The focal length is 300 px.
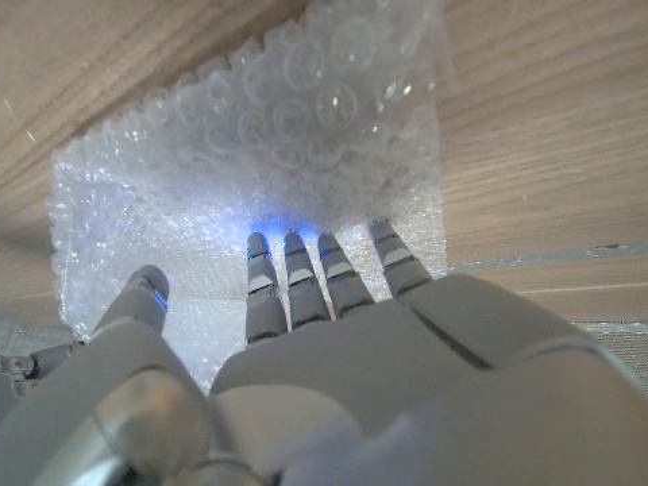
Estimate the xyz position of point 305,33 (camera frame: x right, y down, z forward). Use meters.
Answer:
(-0.006, -0.052, 0.083)

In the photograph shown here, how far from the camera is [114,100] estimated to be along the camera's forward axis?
0.331 feet

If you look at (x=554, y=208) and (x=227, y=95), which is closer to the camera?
(x=227, y=95)

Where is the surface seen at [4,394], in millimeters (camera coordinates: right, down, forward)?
(-214, 94, 169)

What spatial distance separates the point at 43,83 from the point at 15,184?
0.090 metres

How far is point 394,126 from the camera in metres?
0.108

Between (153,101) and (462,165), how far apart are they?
0.127m

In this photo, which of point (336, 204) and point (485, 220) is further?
point (485, 220)

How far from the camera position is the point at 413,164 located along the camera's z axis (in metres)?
0.121

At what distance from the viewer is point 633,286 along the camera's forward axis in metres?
0.289

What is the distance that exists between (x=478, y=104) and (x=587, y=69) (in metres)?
0.028

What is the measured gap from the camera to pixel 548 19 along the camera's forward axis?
92 millimetres

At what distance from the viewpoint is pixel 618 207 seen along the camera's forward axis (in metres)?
0.178

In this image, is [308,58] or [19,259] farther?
[19,259]

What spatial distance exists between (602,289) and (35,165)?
16.52 inches

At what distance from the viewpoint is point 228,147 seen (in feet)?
0.344

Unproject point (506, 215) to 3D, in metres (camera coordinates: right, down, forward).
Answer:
(0.098, -0.014, 0.183)

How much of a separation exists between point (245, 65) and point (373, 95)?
0.040 meters

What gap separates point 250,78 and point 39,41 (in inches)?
2.67

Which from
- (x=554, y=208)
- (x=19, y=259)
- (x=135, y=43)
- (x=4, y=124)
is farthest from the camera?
(x=19, y=259)

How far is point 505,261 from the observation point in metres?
0.243

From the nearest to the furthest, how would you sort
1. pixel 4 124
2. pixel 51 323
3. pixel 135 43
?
pixel 135 43 → pixel 4 124 → pixel 51 323

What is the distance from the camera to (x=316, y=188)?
0.123 meters
